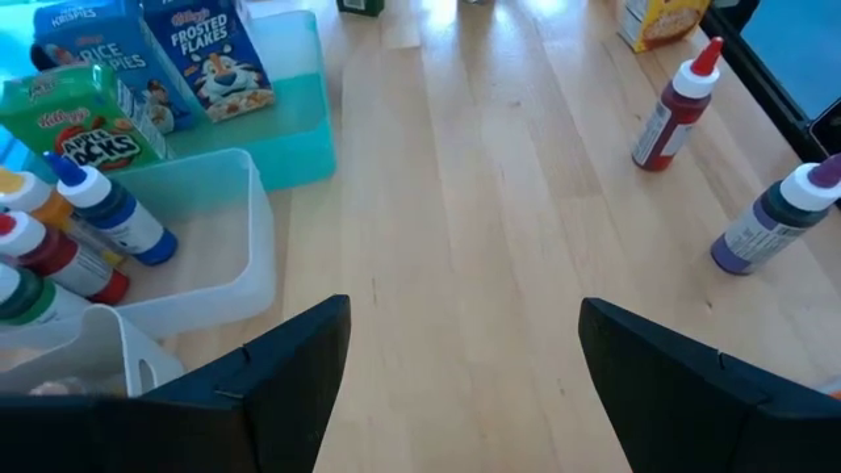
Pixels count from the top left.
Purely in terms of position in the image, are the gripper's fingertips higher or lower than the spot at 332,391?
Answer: Higher
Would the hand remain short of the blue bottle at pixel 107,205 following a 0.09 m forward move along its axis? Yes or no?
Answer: Yes
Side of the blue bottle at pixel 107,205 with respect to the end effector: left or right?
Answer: Left
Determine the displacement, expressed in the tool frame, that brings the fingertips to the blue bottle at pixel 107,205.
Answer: Left: 0.240 m, down: 0.025 m and forward: 0.197 m
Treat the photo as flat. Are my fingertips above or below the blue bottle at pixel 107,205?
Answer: Below
